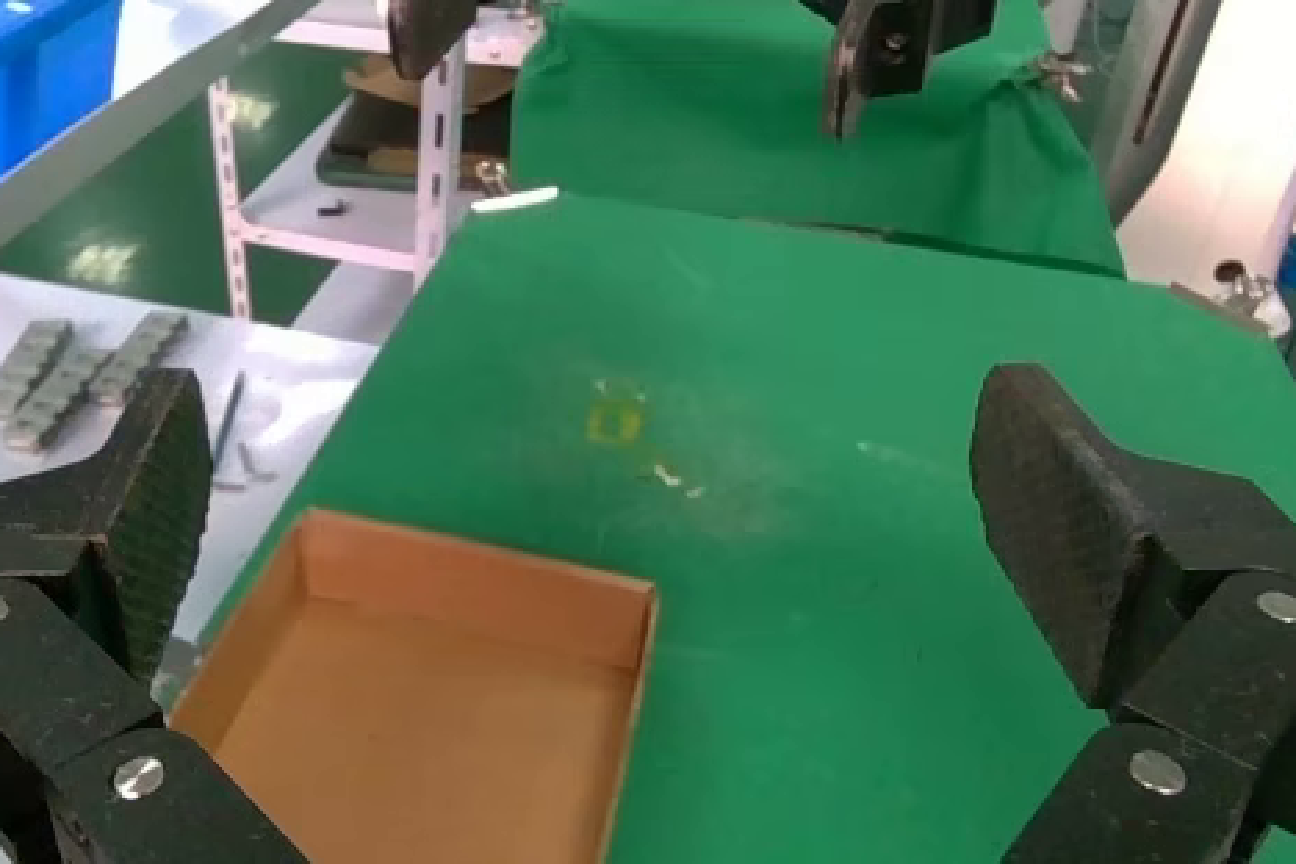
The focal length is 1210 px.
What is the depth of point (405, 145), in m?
2.053
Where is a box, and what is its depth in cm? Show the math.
Location: (408, 704)
Opposite edges: (192, 681), (621, 777)
Apparent size = sqrt((621 - 192)**2 + (777 - 681)**2) = 440 px
True size ~ 19.5 cm
Depth = focal length * true size / apparent size = 1210 * 19.5 / 440 = 53.6 cm
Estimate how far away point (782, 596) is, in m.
0.629
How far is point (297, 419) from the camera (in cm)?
92.5
